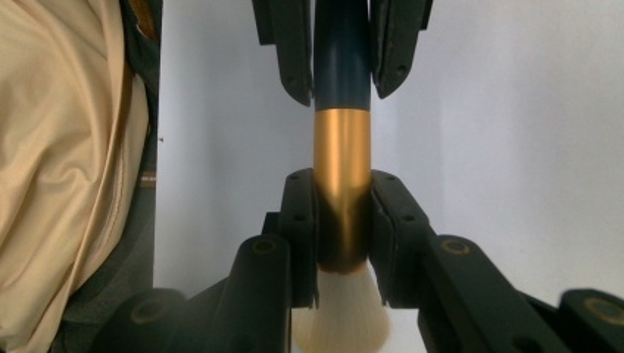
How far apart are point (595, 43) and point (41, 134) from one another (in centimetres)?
31.4

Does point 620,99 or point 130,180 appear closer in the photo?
point 620,99

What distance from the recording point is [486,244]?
0.150m

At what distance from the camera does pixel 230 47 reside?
6.30 inches

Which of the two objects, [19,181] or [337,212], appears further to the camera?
[19,181]

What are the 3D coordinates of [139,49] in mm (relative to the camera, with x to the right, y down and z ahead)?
(-138, -102, 254)

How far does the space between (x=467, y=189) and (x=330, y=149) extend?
9.9 cm

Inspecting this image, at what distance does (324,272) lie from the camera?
8.2cm

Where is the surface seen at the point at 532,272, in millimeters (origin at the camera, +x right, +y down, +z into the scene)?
(103, 45, 148)

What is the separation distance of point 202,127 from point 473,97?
0.132m

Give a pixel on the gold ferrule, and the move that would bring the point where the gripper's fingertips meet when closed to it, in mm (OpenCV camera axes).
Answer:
[342, 155], offset (-1, -12, -33)

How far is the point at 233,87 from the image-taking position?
160 millimetres

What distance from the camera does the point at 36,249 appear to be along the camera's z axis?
21.6cm

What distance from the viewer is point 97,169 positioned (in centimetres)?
22.0

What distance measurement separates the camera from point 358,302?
0.255 feet

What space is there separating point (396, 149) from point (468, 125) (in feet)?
0.115

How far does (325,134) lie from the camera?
0.264 ft
